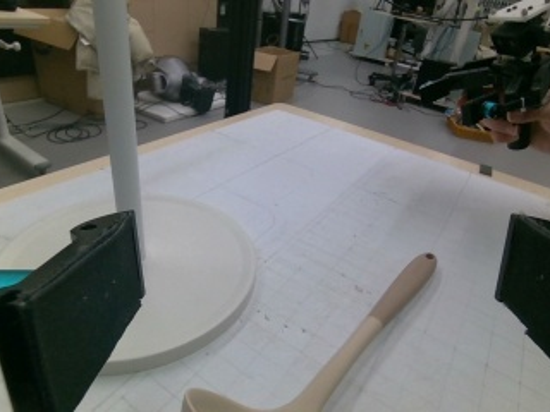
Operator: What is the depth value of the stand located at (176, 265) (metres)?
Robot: Maybe 0.317 metres.
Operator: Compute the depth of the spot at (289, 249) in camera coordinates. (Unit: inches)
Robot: Approximately 14.7 inches.
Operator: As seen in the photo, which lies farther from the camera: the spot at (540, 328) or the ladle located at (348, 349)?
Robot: Looks like the ladle located at (348, 349).
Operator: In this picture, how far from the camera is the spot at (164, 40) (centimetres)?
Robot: I'd estimate 273.5 centimetres.
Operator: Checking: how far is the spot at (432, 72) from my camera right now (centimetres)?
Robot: The depth is 314.2 centimetres.
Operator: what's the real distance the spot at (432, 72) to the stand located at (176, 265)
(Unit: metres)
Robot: Straight line: 3.380 metres.
